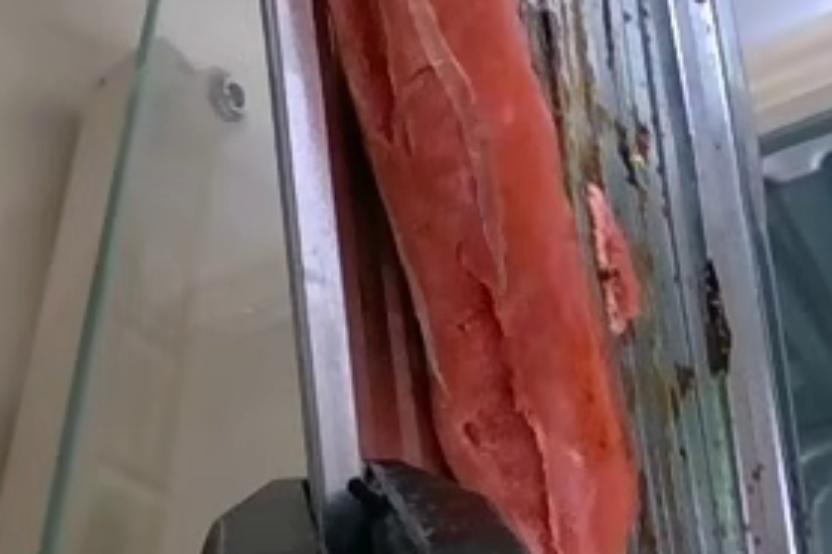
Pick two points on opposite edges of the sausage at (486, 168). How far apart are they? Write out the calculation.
True size ≈ 1.7 cm
Edges: (382, 196), (558, 150)
Apparent size = √((558 - 382)² + (196 - 150)²) = 182 px
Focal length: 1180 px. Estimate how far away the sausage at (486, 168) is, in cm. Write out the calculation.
Distance from the camera = focal length × true size / apparent size = 1180 × 1.7 / 182 = 11.0 cm
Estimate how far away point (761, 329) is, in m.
0.242
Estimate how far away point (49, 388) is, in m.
0.223
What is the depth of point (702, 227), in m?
0.228
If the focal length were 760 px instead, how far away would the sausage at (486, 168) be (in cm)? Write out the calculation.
Distance from the camera = focal length × true size / apparent size = 760 × 1.7 / 182 = 7.1 cm
